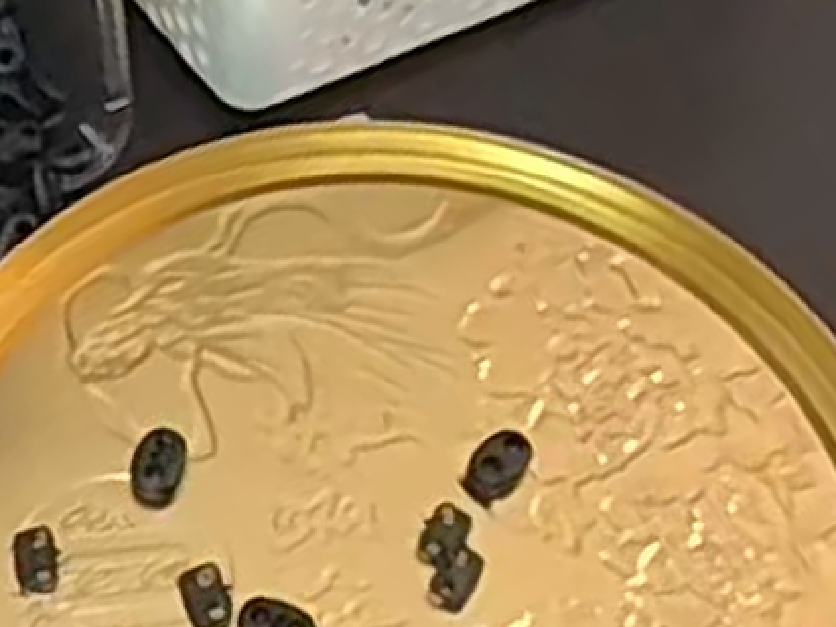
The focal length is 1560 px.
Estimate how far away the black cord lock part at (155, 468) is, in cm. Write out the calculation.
Opposite edges: (158, 428), (158, 510)
Real size ≈ 2.4 cm
Apparent size = 510 − 428 = 82 px
Depth = focal length × real size / apparent size = 1560 × 2.4 / 82 = 45.7 cm
